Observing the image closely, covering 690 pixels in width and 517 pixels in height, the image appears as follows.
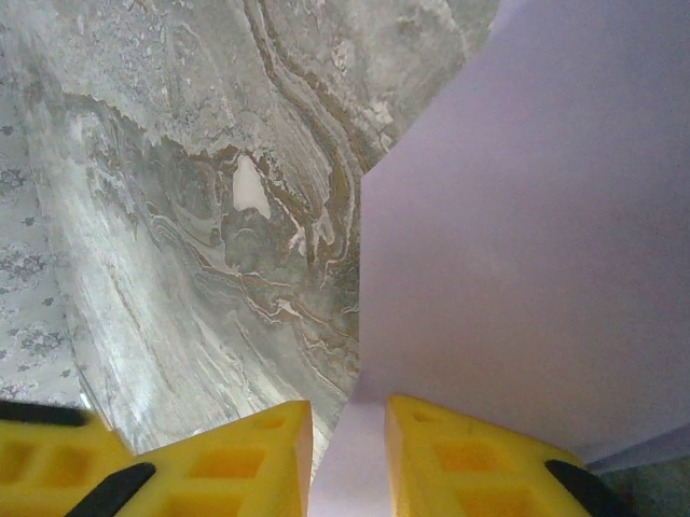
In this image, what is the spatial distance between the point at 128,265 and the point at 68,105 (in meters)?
0.126

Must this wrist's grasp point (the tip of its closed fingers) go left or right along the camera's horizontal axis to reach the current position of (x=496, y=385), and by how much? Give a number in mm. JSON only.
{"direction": "right", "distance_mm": 25}

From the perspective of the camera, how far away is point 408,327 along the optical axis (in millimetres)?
87

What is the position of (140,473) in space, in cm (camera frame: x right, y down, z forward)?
(-3.0, 3.2, 6.2)

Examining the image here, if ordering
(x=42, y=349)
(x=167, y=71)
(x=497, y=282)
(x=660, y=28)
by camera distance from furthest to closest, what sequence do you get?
(x=42, y=349) → (x=167, y=71) → (x=497, y=282) → (x=660, y=28)

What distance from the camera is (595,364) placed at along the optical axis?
60 millimetres

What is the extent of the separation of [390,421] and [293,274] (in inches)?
1.93

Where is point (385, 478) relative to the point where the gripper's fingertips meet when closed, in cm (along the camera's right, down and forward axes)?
(0.9, 1.9, 1.1)

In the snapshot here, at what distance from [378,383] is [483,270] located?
0.040 m

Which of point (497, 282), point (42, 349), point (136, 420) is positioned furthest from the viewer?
point (42, 349)

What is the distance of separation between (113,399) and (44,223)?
288mm

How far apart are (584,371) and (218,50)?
0.122 meters

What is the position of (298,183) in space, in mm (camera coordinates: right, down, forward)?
(-12, -19, 107)

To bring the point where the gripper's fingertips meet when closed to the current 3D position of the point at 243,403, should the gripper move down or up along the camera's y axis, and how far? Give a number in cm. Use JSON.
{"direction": "down", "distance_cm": 2.1}

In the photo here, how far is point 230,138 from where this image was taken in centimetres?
12.8

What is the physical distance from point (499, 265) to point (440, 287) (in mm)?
13

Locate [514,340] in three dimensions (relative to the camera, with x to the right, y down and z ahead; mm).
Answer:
(28, 14, 69)

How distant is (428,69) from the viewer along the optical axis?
0.072 m

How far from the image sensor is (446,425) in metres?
0.075

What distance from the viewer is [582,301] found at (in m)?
0.060

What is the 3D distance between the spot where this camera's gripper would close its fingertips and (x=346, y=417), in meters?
0.015

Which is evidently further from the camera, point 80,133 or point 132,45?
point 80,133

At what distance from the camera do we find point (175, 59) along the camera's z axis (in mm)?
145

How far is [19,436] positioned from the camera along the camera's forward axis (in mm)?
104

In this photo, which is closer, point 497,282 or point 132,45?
point 497,282

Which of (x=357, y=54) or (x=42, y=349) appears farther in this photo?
(x=42, y=349)

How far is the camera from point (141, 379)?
296mm
